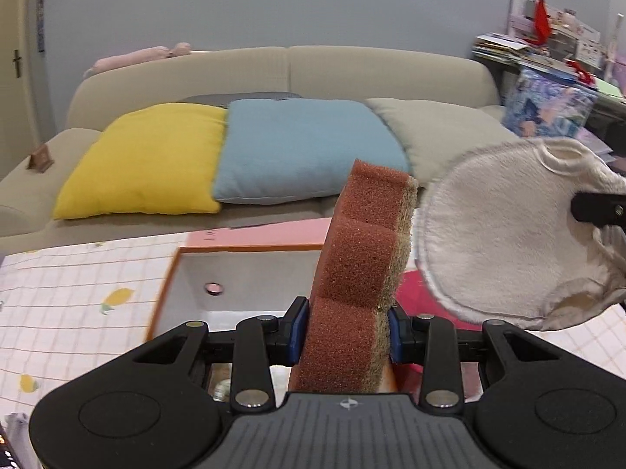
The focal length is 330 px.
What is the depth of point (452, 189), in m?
0.227
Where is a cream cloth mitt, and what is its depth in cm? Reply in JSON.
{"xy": [512, 240], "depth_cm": 20.3}
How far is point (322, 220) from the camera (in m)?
0.612
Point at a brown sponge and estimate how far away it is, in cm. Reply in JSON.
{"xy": [365, 249], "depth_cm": 12.4}
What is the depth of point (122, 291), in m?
0.418
